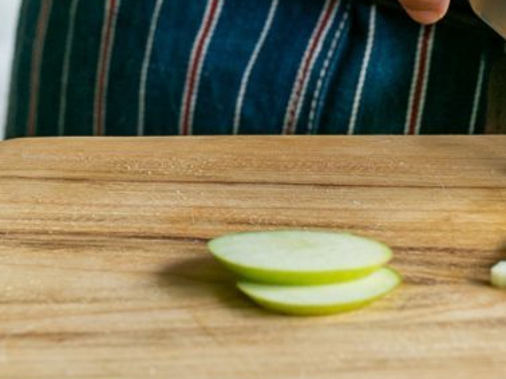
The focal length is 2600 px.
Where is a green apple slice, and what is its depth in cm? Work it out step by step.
Location: (299, 256)
Edges: (210, 251), (391, 257)
Span in the image = √((391 - 210)² + (257 - 251)²) = 181 px
Physical span ≈ 6.5 cm
Distance = focal length × physical span / span in the image = 2600 × 6.5 / 181 = 93.4 cm
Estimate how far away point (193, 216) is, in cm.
101.6
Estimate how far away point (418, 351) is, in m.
0.88
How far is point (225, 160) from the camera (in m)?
1.08
